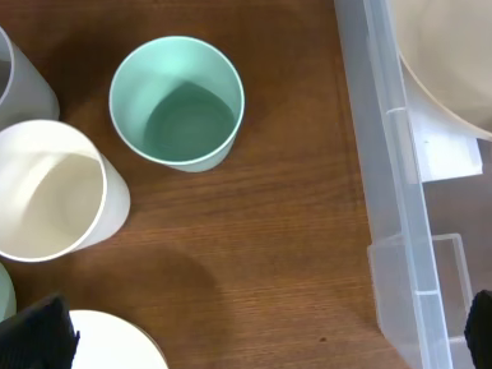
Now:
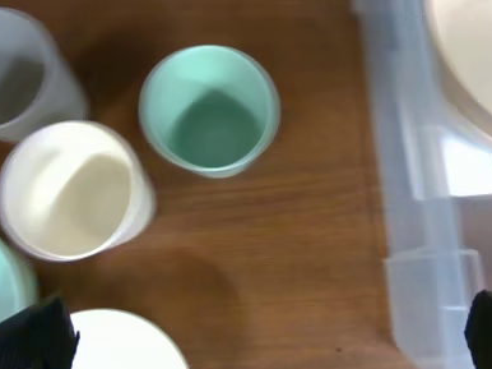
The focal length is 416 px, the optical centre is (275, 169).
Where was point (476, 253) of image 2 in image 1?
[458, 237]
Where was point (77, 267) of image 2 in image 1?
[52, 268]
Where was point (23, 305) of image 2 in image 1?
[2, 310]
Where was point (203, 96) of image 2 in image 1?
[173, 89]
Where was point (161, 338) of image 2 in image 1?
[141, 337]
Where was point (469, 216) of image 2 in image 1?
[449, 198]
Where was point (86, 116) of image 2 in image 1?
[55, 115]
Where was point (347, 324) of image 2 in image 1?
[331, 313]
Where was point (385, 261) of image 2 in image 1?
[367, 248]
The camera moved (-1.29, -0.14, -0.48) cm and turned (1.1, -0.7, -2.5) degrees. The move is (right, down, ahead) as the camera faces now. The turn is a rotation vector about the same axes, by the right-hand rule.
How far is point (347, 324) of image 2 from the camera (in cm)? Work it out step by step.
In image 1: (331, 313)
Lens distortion: small
With the camera's turn undone = (331, 313) rotated by (-1.1, 0.7, 2.5) degrees = (330, 325)
Shift in x = 330 - 347 = -17 px
Pixels from centre = 330 - 275 = 55 px
Depth = (focal length × move right - pixels from centre × move ahead) / shift = (416 × (-1.29) - 55 × (-0.48)) / (-17) = (-536.64 - (-26.4)) / (-17) = -510.24 / (-17) = 30.0 cm
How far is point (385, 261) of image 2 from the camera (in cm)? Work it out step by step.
In image 1: (367, 248)
Lens distortion: small
With the camera's turn undone = (367, 248) rotated by (-1.1, 0.7, 2.5) degrees = (369, 261)
Shift in x = 369 - 385 = -16 px
Pixels from centre = 369 - 275 = 94 px
Depth = (focal length × move right - pixels from centre × move ahead) / shift = (416 × (-1.29) - 94 × (-0.48)) / (-16) = (-536.64 - (-45.12)) / (-16) = -491.52 / (-16) = 30.7 cm
